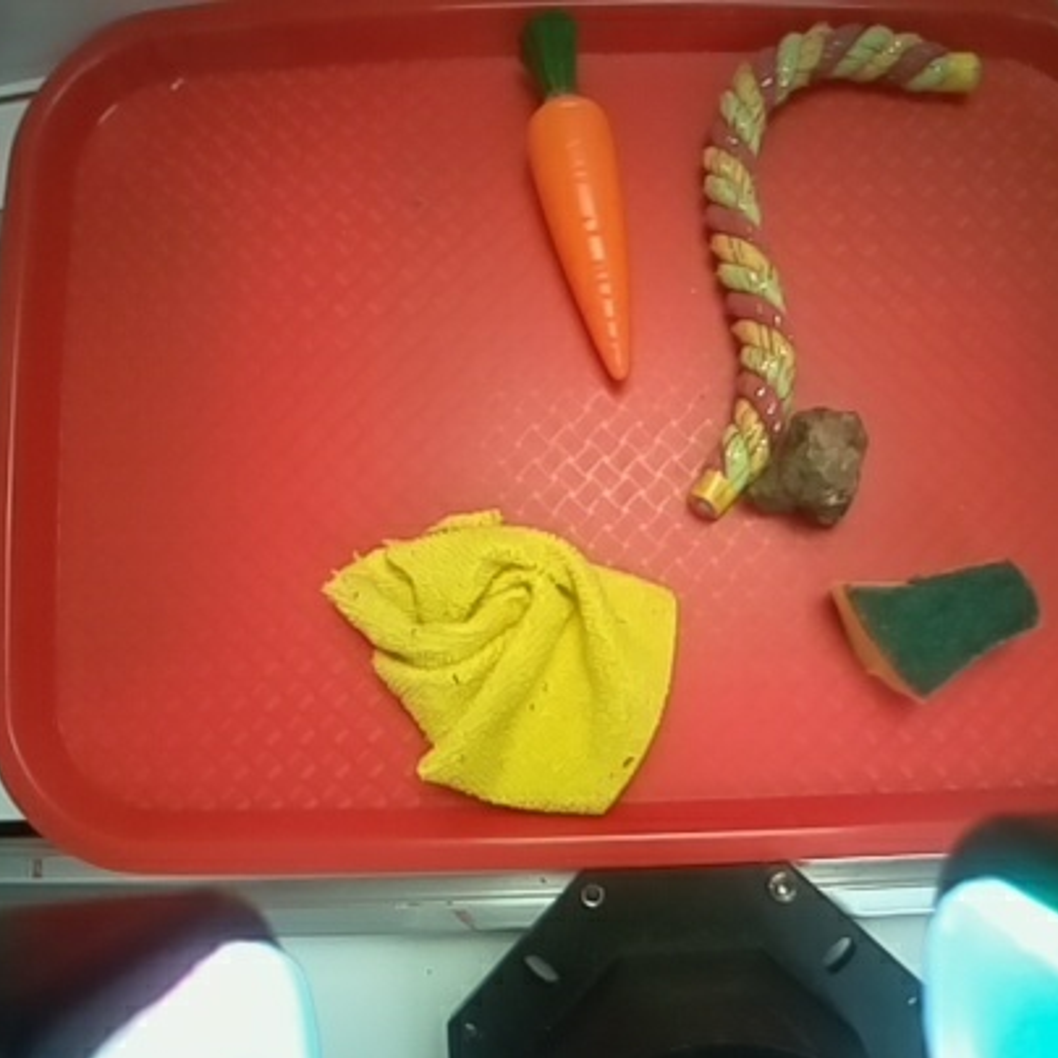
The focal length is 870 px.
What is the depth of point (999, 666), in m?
0.294
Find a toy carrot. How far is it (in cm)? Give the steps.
Position in the image: (577, 213)
Edges: (541, 203), (621, 189)
Size in the image = √((621 - 541)² + (203 - 189)²) = 81 px
Physical size ≈ 2.7 cm
Depth = focal length · physical size / size in the image = 870 · 2.7 / 81 = 29.0 cm
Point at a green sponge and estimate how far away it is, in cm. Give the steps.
Position in the image: (941, 629)
Edges: (933, 574), (950, 680)
Size in the image = √((950 - 933)² + (680 - 574)²) = 107 px
Physical size ≈ 3.3 cm
Depth = focal length · physical size / size in the image = 870 · 3.3 / 107 = 26.8 cm
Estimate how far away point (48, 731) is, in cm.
28.2
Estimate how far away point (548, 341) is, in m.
0.297
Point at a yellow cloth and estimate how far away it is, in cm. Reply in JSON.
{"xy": [514, 656], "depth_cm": 26.9}
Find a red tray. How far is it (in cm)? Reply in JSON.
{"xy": [302, 396], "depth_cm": 29.4}
